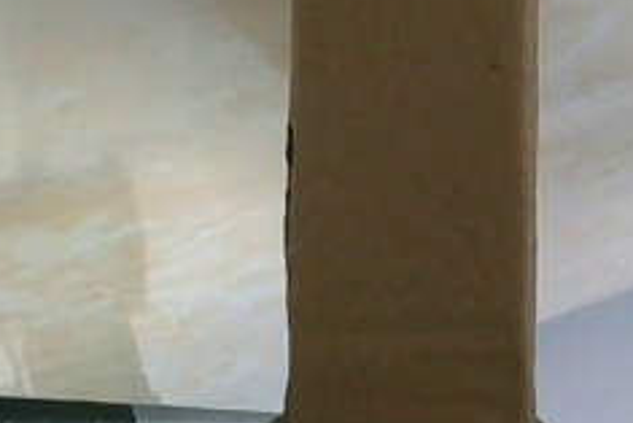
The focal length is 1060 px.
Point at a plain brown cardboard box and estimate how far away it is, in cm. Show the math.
Location: (416, 6)
Endpoints: (288, 295), (531, 296)
Apparent span = sqrt((531 - 288)^2 + (296 - 295)^2) = 243 px
Physical span ≈ 2.7 cm
Distance = focal length * physical span / apparent span = 1060 * 2.7 / 243 = 11.8 cm
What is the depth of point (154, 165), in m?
0.183
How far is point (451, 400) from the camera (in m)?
0.116
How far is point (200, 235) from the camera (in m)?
0.237
